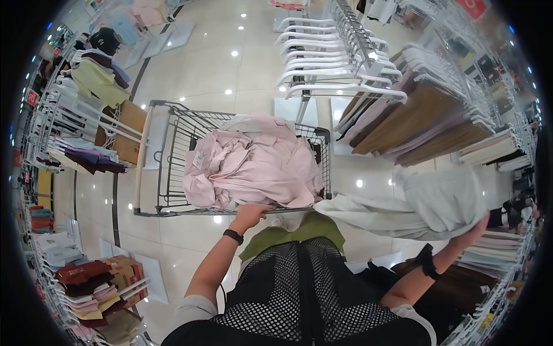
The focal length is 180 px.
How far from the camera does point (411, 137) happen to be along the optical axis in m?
0.925

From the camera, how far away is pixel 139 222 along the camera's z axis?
125.6cm

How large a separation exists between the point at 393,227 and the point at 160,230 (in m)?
1.818

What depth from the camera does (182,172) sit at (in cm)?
72.6

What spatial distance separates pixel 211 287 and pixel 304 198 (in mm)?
484

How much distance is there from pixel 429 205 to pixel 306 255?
13.72 inches

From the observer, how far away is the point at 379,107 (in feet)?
2.517

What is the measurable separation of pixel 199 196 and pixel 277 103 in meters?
1.208

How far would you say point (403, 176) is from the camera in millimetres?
482

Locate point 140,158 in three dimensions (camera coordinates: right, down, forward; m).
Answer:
(-0.583, -0.050, 0.574)

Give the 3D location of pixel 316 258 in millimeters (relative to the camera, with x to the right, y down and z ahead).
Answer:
(89, 214, 385)

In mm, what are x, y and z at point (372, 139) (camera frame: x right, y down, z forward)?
(647, -212, 1097)

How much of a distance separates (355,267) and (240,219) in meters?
1.366

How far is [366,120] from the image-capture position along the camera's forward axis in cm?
88.7

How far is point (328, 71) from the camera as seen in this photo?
1.239 ft

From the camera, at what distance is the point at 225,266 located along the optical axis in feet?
1.489

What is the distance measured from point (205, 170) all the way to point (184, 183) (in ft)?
0.520

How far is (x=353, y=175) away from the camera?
1889 mm
